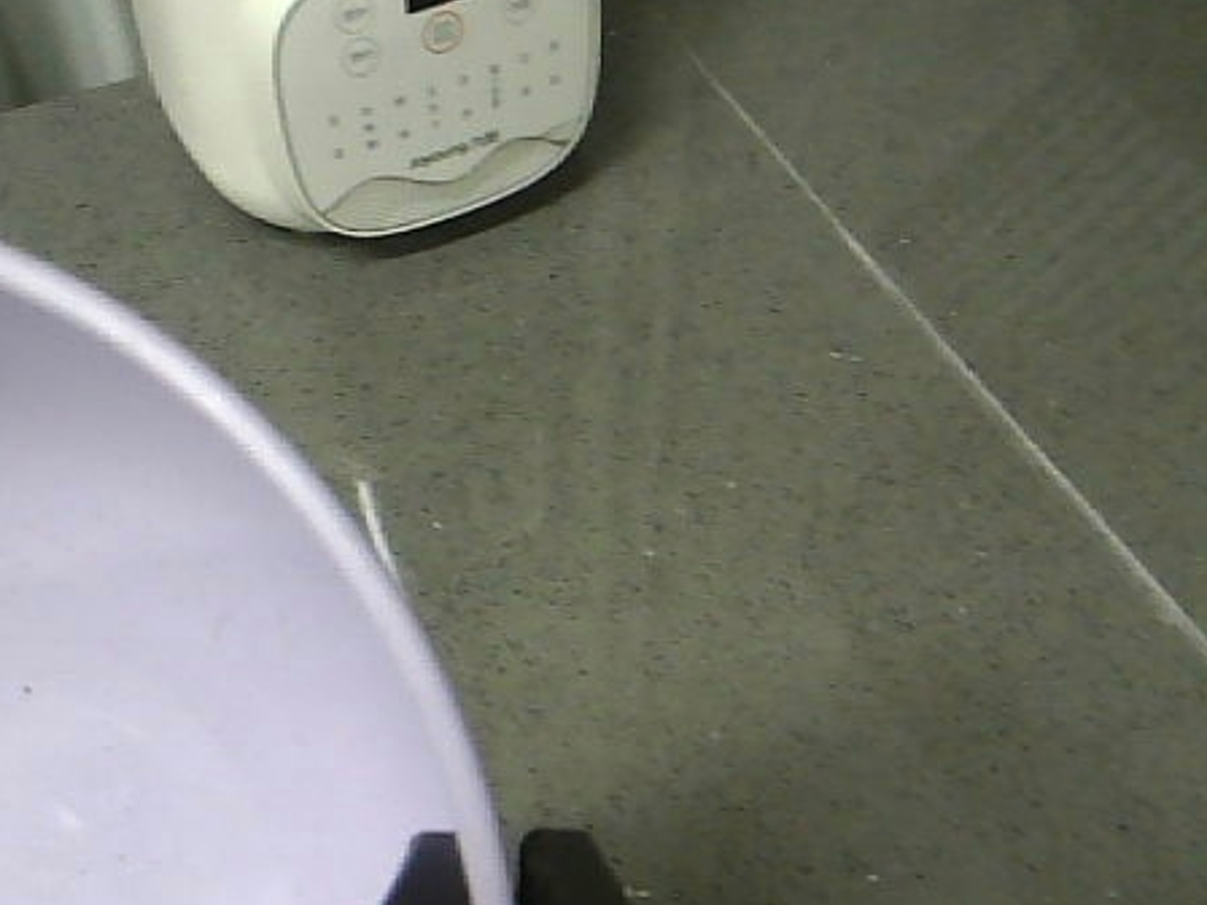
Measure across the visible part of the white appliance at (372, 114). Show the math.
True size ≈ 20.7 cm
Edge pixels: (168, 114), (588, 114)
Apparent size = 588 - 168 = 420 px
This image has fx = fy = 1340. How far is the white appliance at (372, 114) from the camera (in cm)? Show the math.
Distance from the camera = focal length · true size / apparent size = 1340 · 20.7 / 420 = 66.0 cm
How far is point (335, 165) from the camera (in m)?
0.626
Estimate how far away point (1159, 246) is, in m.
0.669
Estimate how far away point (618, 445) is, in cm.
61.4
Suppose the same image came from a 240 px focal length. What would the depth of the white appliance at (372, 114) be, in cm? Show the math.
Distance from the camera = focal length · true size / apparent size = 240 · 20.7 / 420 = 11.8 cm
